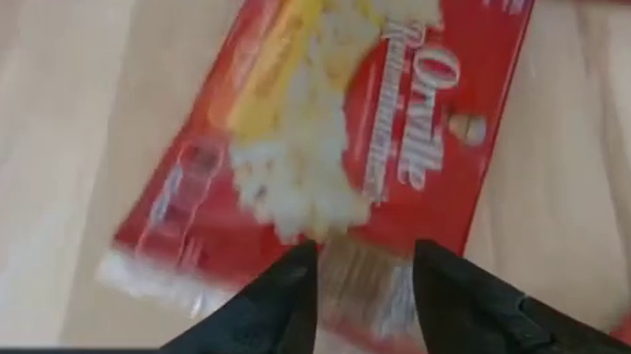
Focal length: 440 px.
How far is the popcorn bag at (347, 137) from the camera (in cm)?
15.0
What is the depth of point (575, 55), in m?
0.179
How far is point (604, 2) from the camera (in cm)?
18.9
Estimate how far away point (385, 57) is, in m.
0.155
